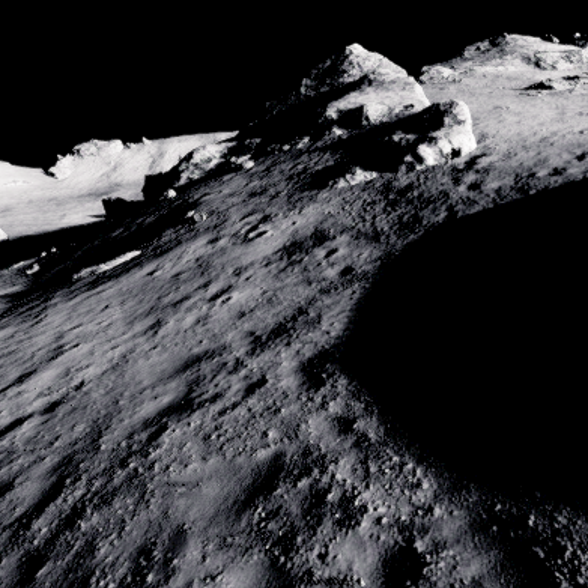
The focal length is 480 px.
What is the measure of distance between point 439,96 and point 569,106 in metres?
11.0

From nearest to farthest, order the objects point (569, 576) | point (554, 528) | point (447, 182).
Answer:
point (569, 576) < point (554, 528) < point (447, 182)

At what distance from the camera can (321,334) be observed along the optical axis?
9.56 meters

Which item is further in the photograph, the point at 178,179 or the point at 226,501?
the point at 178,179

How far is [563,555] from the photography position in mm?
4226

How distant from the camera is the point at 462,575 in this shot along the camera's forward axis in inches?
169

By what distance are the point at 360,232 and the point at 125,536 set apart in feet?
40.7

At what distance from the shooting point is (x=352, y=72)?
1978 inches

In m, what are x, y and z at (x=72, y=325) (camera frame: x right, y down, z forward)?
(-6.24, 0.88, 13.12)

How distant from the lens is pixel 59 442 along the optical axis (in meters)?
7.70

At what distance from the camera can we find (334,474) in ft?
18.9

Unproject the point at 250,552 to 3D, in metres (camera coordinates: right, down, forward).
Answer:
(-0.46, 2.63, 4.88)

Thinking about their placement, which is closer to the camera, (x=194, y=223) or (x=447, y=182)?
(x=447, y=182)

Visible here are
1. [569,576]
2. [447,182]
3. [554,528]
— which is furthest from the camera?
[447,182]

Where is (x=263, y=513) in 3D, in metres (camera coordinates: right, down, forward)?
(-0.35, 2.45, 5.35)

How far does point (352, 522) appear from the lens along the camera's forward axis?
505 centimetres

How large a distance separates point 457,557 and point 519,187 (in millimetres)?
14810

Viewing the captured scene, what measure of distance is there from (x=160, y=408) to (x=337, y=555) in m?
4.25

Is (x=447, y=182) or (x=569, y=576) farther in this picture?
(x=447, y=182)

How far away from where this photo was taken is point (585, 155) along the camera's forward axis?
59.7 feet

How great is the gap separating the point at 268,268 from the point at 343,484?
950 cm

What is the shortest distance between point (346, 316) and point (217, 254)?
27.0 feet

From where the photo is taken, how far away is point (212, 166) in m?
38.5
